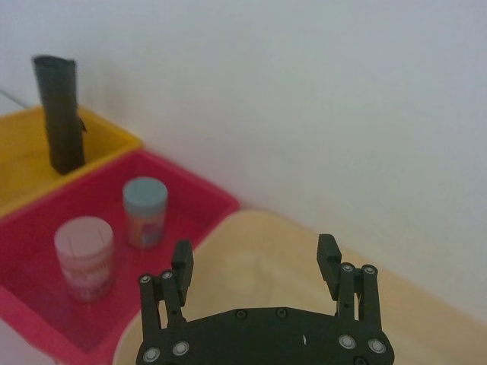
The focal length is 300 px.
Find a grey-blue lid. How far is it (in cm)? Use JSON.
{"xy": [144, 193], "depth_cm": 33.9}
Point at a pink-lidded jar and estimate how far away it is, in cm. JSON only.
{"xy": [84, 239], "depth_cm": 27.4}
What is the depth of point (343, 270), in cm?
14.8
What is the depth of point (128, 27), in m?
0.369
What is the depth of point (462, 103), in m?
0.228
